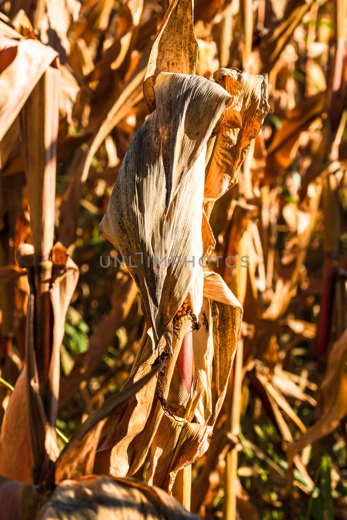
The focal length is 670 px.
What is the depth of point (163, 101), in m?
0.507
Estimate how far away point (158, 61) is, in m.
0.565
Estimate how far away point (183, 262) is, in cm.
50.4
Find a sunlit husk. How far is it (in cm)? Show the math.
Location: (148, 204)
Edges: (154, 342), (183, 75)
Apparent size = sqrt((183 - 154)**2 + (342 - 75)**2) = 269 px
True size ~ 20.0 cm
Distance = focal length * true size / apparent size = 670 * 20.0 / 269 = 49.8 cm
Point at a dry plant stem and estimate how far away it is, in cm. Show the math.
Location: (42, 266)
Edges: (39, 481), (49, 70)
Apparent size = sqrt((49 - 39)**2 + (481 - 70)**2) = 411 px
True size ~ 35.7 cm
Distance = focal length * true size / apparent size = 670 * 35.7 / 411 = 58.2 cm
